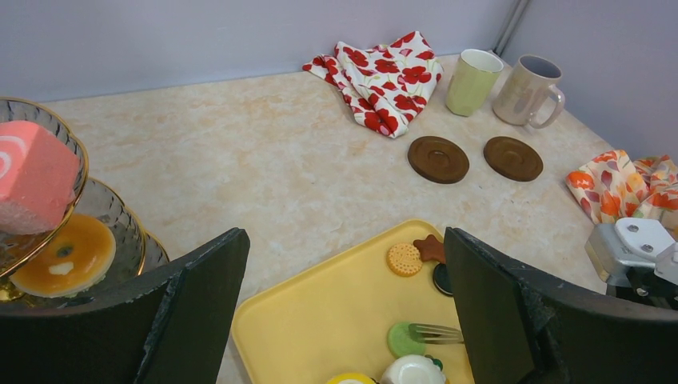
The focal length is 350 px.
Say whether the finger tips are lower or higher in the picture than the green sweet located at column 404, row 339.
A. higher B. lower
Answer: A. higher
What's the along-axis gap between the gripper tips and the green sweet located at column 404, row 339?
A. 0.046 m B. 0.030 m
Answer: A. 0.046 m
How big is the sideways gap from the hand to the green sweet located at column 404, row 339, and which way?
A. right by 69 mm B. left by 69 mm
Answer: A. right by 69 mm
